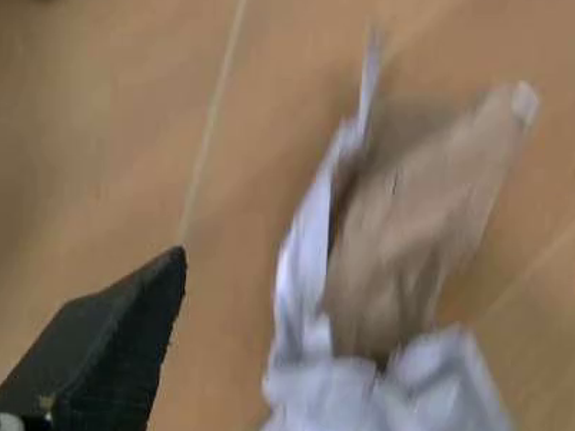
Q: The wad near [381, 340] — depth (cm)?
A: 24.3 centimeters.
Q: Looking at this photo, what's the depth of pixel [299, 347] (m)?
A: 0.232 meters.
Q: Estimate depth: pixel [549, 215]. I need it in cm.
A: 26.3 centimeters.
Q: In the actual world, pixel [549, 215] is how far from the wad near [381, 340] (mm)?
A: 120 millimeters.
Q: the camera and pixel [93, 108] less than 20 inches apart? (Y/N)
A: Y.
